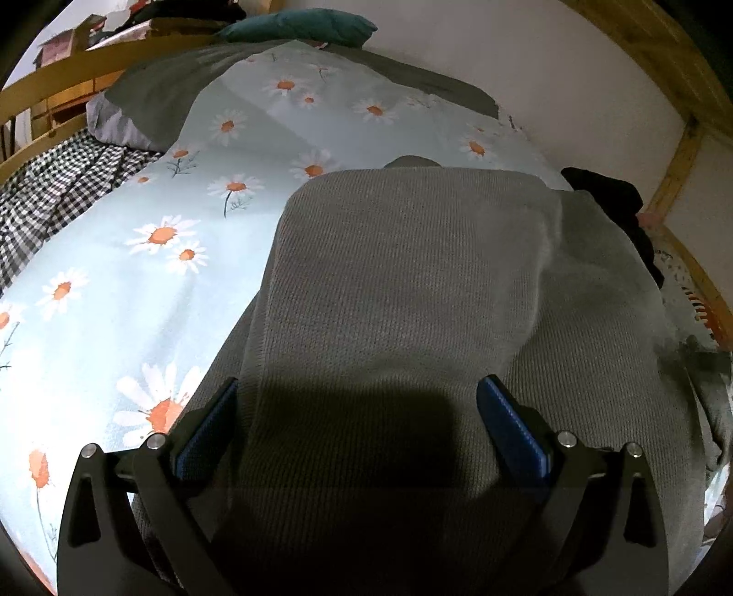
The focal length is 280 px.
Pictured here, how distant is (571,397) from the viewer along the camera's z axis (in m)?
0.11

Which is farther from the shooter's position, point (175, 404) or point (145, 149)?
point (145, 149)

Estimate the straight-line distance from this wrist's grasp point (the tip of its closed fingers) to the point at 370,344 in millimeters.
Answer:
20

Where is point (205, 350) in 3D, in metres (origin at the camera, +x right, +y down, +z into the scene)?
(-0.090, 0.025, 0.141)

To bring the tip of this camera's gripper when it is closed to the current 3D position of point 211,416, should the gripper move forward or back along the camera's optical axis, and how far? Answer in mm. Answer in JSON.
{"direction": "back", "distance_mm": 49}

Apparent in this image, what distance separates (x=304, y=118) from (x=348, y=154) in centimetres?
7.9

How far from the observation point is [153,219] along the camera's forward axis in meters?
0.19

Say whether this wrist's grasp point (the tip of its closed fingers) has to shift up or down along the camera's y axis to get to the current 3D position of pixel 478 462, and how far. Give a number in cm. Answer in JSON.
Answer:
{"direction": "down", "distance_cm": 2.6}

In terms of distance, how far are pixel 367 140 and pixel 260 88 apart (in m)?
0.18

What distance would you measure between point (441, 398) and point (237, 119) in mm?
379

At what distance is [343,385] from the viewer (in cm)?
11.1

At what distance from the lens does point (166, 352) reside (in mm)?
131

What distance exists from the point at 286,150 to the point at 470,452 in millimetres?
337

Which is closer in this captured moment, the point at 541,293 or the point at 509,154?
the point at 541,293

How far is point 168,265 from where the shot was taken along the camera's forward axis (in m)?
0.16

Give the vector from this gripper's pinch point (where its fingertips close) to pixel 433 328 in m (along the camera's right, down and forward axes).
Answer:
(0.033, -0.024, 0.002)

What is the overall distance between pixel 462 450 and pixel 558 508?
0.194 feet

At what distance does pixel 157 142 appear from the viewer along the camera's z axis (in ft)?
0.85

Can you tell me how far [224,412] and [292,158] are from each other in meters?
0.29

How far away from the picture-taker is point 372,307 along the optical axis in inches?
5.17

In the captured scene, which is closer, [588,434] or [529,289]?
[588,434]

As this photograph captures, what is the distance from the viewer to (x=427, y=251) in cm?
15.2

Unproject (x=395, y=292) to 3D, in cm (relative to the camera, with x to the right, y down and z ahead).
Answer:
(1.4, -0.7, 13.7)

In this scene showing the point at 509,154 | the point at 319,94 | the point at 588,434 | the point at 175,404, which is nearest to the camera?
the point at 588,434

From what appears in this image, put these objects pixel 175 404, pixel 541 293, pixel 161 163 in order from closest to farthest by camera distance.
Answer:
pixel 175 404 < pixel 541 293 < pixel 161 163

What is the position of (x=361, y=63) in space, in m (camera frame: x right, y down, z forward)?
(-0.009, -0.572, 0.484)

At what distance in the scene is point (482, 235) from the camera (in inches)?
6.49
